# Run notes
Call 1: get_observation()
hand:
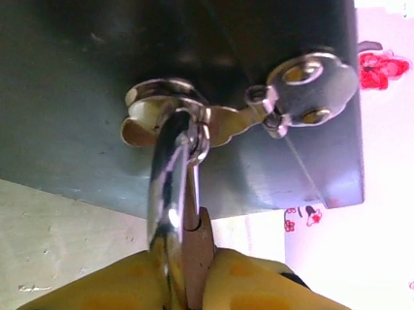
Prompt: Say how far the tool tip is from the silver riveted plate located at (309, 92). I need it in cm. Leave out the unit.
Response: 5.3

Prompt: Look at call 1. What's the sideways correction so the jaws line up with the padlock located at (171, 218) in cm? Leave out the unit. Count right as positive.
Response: -0.2

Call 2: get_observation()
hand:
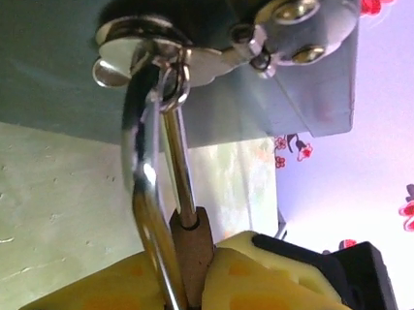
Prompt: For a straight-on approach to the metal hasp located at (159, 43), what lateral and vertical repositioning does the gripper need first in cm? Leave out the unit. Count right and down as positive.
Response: [-0.4, -5.5]

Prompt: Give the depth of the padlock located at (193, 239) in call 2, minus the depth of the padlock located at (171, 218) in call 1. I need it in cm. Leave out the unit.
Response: 2.6

